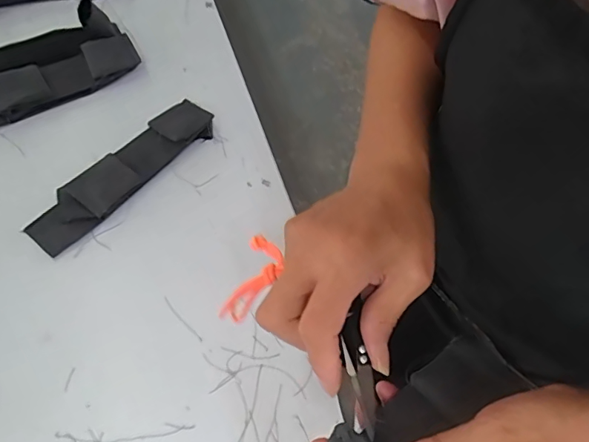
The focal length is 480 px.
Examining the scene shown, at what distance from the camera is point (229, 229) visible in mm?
445

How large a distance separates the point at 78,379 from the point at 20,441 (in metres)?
0.054

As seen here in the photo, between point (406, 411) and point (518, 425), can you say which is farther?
point (406, 411)

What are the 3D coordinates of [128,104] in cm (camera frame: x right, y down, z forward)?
(-17.0, -12.0, 49.6)

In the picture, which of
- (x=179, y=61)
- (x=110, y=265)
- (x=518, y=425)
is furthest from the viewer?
(x=179, y=61)

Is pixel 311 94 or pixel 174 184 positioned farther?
pixel 311 94

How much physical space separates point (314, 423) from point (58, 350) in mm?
209

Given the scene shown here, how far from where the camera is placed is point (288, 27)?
1608 mm

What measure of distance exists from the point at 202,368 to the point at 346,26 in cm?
152.0

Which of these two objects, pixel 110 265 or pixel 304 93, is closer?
pixel 110 265

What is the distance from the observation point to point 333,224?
239mm

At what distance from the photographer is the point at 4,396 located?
1.197 feet

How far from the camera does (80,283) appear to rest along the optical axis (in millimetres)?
410

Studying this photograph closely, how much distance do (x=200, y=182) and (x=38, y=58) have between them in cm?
23.0

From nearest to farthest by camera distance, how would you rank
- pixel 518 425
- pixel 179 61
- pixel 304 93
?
pixel 518 425
pixel 179 61
pixel 304 93

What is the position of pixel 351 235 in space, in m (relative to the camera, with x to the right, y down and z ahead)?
(0.027, 0.007, 0.230)

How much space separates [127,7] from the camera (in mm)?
563

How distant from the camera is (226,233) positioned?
44.3 centimetres

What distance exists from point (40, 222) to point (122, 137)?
10.9cm

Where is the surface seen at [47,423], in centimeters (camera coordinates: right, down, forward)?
(-18.1, 14.8, 35.4)

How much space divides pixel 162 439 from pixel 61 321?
128 mm

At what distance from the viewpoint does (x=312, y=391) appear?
0.377 m

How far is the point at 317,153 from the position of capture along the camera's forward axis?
4.732 ft
